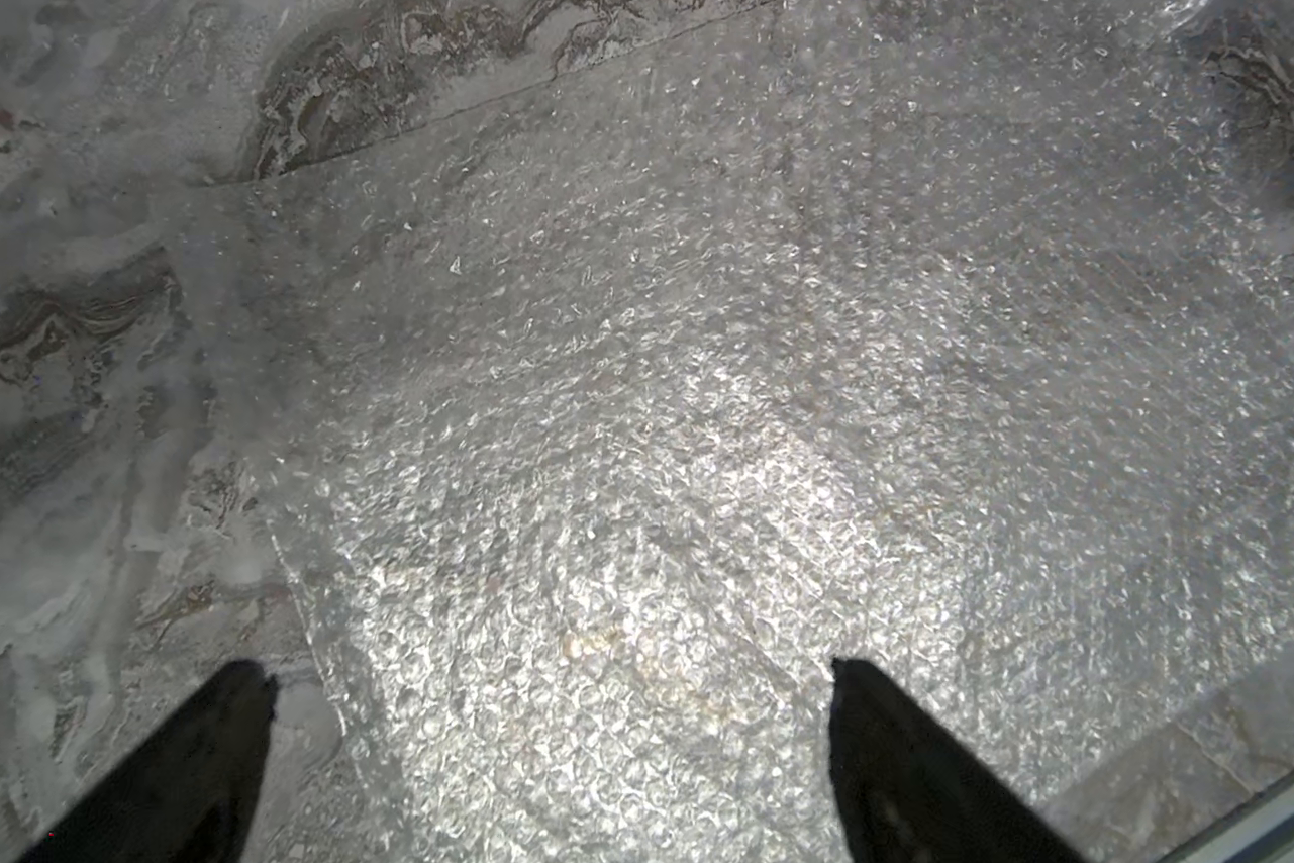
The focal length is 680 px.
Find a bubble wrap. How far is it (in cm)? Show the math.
Pixel: (776, 350)
Endpoints: (314, 643), (1268, 284)
Span in pixels = √((1268 − 314)² + (643 − 284)²) = 1019 px
Real span ≈ 40.4 cm
Distance = focal length × real span ÷ span in pixels = 680 × 40.4 ÷ 1019 = 27.0 cm
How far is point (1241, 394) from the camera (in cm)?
28.1
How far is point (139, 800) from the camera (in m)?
0.069
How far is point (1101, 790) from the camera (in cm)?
26.3
